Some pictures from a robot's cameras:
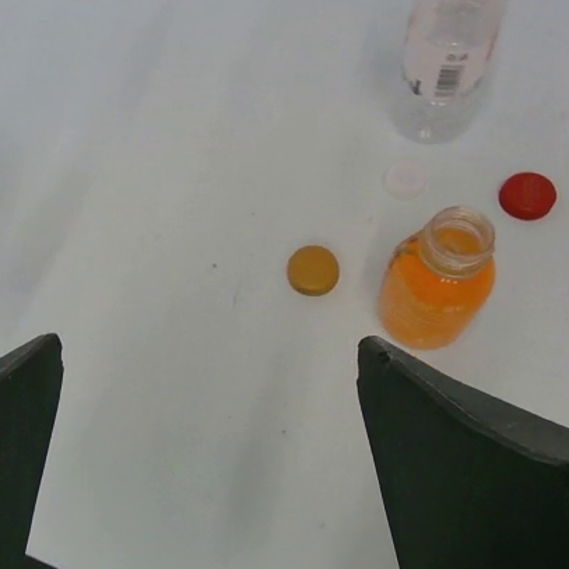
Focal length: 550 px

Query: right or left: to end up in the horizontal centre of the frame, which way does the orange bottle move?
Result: left
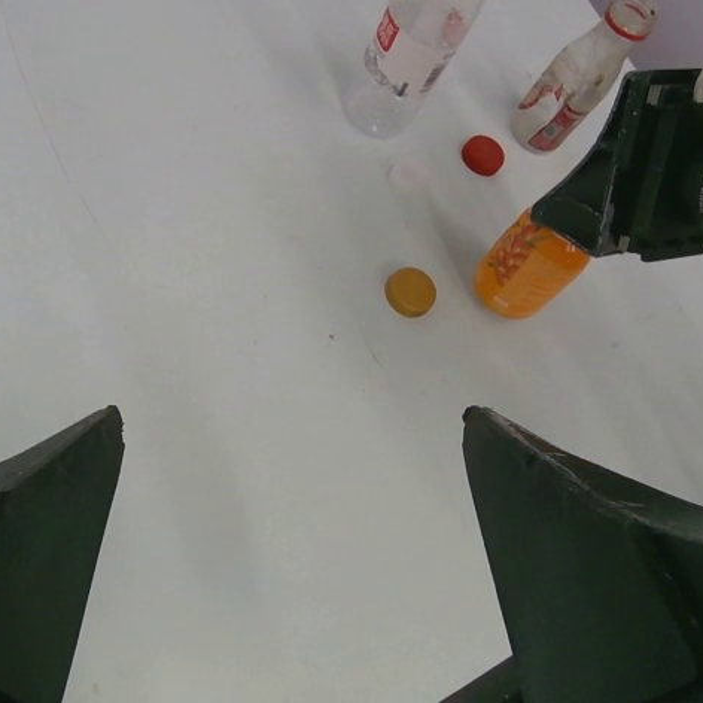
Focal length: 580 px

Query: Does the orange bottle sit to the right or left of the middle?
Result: right
